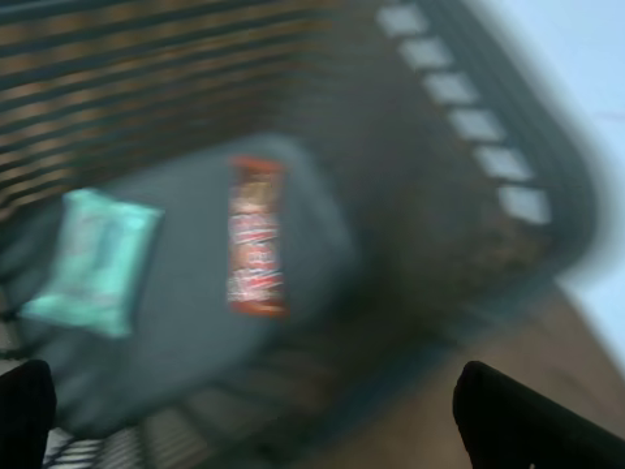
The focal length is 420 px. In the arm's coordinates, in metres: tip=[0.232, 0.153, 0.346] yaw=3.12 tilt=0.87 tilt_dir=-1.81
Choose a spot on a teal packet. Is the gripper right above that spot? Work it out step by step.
Teal packet: pixel (85, 298)
Going straight down, the gripper lands at: (162, 399)
Gap right in the picture ≈ -0.077 m
Gap up in the picture ≈ 0.083 m
Picture right, in the arm's axes = (cos(yaw), sin(yaw)) = (cos(3.12), sin(3.12)) = (-1.000, 0.022)
Picture up, in the arm's axes = (-sin(yaw), cos(yaw)) = (-0.022, -1.000)
Move = gap right * picture right + gap up * picture up = -0.077 * (-1.000, 0.022) + 0.083 * (-0.022, -1.000) = (0.075, -0.085) m
Target = tip + move = (0.232, 0.153) + (0.075, -0.085) = (0.307, 0.068) m
Length of the move = sqrt(0.075^2 + (-0.085)^2) = 0.113 m
Lined up (within 0.02 m)? 0.113 >= 0.02, so no
